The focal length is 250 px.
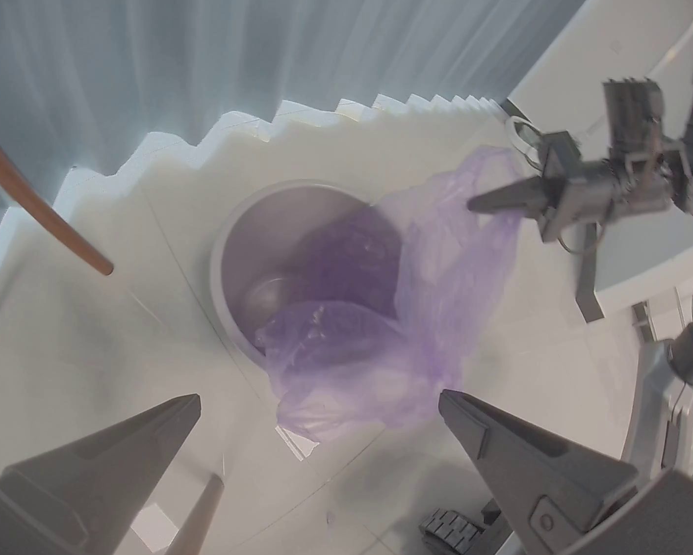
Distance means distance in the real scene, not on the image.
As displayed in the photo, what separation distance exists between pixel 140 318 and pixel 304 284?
30.8 centimetres

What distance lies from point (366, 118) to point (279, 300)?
0.71m

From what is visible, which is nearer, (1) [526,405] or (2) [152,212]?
(2) [152,212]

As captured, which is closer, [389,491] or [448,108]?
[389,491]

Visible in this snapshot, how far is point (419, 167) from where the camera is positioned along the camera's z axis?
794 mm

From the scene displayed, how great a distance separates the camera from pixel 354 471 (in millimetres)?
400

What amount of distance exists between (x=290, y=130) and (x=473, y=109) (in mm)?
1252

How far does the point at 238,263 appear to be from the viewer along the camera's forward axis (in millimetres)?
293

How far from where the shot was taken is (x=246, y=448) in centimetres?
35.1

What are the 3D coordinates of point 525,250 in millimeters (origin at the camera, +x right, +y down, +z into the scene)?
(683, -100, 871)

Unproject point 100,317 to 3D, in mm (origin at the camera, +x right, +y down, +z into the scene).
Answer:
(-427, 73, 321)

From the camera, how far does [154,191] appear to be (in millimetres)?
440

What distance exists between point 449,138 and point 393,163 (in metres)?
0.44

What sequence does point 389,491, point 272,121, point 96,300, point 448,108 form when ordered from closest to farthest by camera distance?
point 96,300, point 389,491, point 272,121, point 448,108

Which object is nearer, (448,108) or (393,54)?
(393,54)

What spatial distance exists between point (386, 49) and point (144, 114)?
687 millimetres

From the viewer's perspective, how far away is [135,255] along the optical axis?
0.38 m

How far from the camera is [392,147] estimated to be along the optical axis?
2.567 ft

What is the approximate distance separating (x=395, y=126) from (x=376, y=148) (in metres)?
0.20

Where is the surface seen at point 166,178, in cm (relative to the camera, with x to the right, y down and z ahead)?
(-39.7, -22.4, 46.1)

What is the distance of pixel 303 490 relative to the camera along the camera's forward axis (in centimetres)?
35.6

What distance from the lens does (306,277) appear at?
0.47m

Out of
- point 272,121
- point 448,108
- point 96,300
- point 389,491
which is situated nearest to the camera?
point 96,300
